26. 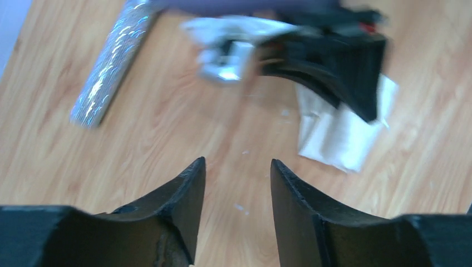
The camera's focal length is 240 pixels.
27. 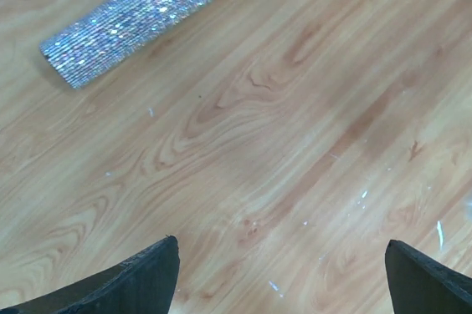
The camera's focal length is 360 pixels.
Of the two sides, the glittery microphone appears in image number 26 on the left.
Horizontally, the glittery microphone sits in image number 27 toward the left.
